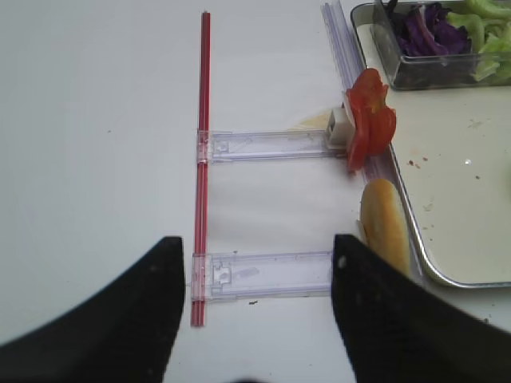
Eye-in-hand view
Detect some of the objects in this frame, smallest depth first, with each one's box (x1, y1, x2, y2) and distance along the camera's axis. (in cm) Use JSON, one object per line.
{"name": "bread roll", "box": [360, 179, 410, 276], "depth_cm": 26.1}
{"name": "red rod", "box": [191, 12, 211, 326], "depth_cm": 31.8}
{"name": "clear plastic rail", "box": [192, 251, 332, 302], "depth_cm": 33.1}
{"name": "red tomato slice", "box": [347, 89, 370, 172], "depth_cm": 35.0}
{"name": "red tomato slice", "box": [367, 106, 396, 156], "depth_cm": 35.3}
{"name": "clear plastic rail", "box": [197, 129, 346, 163], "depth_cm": 40.5}
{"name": "clear plastic container", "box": [372, 0, 511, 90], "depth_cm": 42.6}
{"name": "green lettuce", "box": [473, 22, 511, 83], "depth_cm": 43.1}
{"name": "purple cabbage", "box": [386, 0, 471, 57], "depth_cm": 45.0}
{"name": "clear plastic rail", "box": [321, 1, 364, 90], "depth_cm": 47.9}
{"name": "metal tray", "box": [351, 3, 511, 289], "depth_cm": 50.2}

